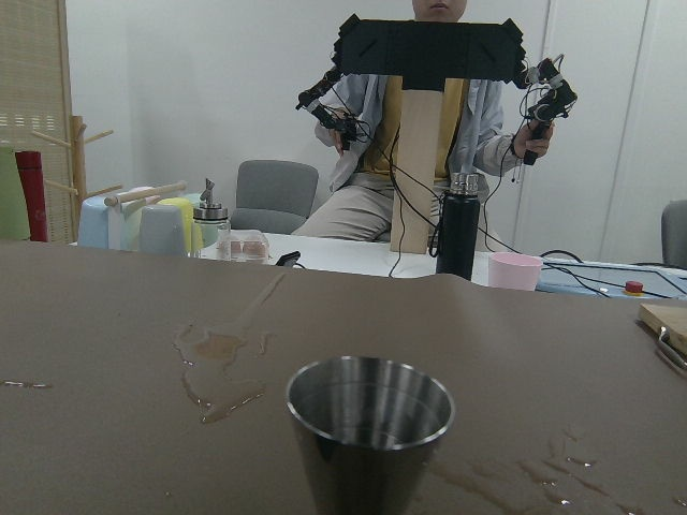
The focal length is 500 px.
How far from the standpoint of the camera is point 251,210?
8.188 ft

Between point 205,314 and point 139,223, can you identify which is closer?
point 205,314

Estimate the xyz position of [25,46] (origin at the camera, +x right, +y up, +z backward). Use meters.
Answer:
(-1.039, 0.697, -1.616)

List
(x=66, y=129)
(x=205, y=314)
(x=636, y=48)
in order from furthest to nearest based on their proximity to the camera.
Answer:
(x=636, y=48), (x=66, y=129), (x=205, y=314)

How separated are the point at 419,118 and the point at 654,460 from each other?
99.8 cm

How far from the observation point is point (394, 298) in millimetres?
586

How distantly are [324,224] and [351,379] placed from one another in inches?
53.71

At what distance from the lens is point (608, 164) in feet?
7.879

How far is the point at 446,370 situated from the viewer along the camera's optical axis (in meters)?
0.416

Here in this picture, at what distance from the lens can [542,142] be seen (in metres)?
1.343

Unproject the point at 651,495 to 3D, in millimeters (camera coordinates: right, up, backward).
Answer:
(173, -133, -280)

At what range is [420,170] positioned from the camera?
4.009 ft

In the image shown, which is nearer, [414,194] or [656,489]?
[656,489]

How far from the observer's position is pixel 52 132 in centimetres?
176.4

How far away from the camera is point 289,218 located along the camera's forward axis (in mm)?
2440

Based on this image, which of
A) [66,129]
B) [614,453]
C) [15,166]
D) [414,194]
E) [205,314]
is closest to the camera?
[614,453]

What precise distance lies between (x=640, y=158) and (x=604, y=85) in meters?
0.388

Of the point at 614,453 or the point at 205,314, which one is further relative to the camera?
the point at 205,314

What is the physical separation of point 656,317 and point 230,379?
0.441m

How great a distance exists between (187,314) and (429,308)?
0.260m

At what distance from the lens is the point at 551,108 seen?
1.196 m

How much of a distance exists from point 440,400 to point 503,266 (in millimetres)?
603

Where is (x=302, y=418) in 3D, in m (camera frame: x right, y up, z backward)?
(-0.011, -0.043, -0.136)
